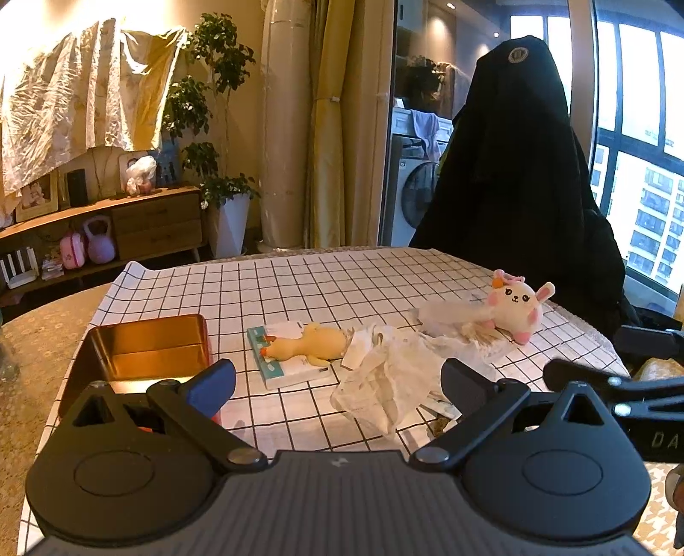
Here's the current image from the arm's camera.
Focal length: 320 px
For this image, determine the depth of the spot at pixel [515, 490]. I need it in mm. A rough figure will do. Digits only.
Answer: 41
What distance is the spot at pixel [80, 385] from the camera at, in mm? A rough figure will do. Digits only.
Answer: 287
By how much does the camera's distance to the spot at pixel [317, 78] exceed its distance to the spot at pixel [393, 294], in mm? A rough figure will do. Digits only.
Answer: 896
I'm trying to figure out if the spot at pixel [291, 76] or the spot at pixel [259, 145] is closer to the camera. Which?
Answer: spot at pixel [291, 76]
Find the distance between the spot at pixel [221, 382] and the camera. I need it in mm. A rough figure will do. Digits only.
Answer: 119
Estimate the distance that separates the spot at pixel [80, 385] and the spot at pixel [291, 76]. I need it in mm. A rough figure will do. Digits only.
Answer: 1796
What's the distance between the spot at pixel [317, 78] and the spot at pixel [221, 382], in mm? A rough figure will do. Digits only.
Answer: 1843
